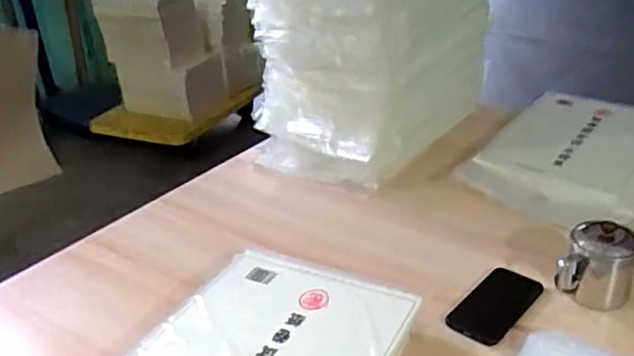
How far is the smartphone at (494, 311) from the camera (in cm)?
86.1
